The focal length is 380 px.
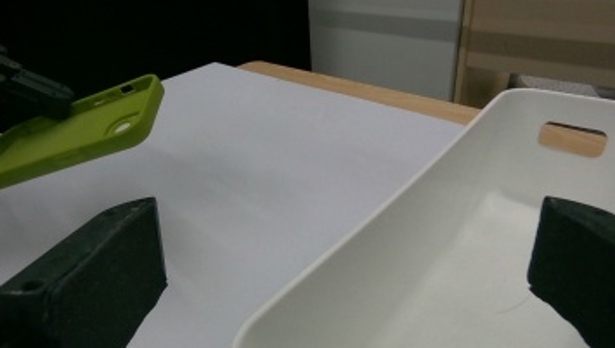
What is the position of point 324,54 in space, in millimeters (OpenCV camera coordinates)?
(85, -587, 1867)

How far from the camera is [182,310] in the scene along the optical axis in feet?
0.814

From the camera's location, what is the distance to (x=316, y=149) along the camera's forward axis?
1.373 ft

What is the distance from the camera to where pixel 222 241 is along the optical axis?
0.303 meters

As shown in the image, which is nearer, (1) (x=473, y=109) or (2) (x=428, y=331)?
(2) (x=428, y=331)

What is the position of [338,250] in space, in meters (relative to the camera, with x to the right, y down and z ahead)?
(0.013, 0.031, 0.153)

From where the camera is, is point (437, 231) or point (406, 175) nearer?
point (437, 231)

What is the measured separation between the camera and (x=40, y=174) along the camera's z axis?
10.24 inches

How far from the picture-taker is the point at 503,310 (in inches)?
8.79

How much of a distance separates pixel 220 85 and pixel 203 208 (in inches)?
13.58

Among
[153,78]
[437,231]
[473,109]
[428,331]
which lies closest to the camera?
[428,331]

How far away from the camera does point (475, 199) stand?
29.4cm

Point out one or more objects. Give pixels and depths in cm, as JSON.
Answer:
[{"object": "green case", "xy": [66, 134], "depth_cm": 28.6}]

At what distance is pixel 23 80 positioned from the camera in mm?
291

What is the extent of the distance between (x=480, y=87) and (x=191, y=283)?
1704mm

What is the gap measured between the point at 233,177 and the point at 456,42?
4.327ft

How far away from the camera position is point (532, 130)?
0.912 ft

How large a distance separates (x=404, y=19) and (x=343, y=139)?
1276 millimetres
